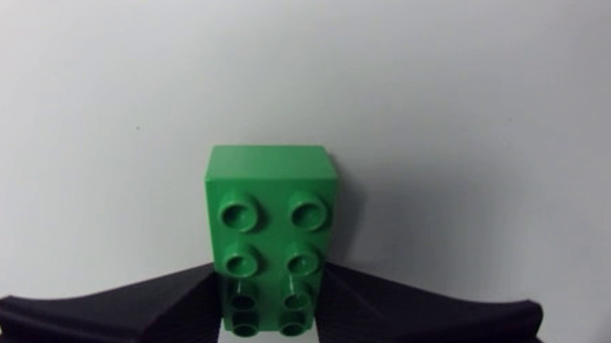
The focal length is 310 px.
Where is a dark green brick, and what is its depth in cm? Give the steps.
Pixel: (271, 201)
Edge pixels: (211, 241), (328, 241)
Size in the image = 328 - 211 = 117 px
Actual size: about 3.2 cm
Distance = focal length * actual size / size in the image = 310 * 3.2 / 117 = 8.5 cm
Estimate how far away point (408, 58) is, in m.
0.079
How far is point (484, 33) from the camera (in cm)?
7.0
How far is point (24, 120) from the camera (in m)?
0.103
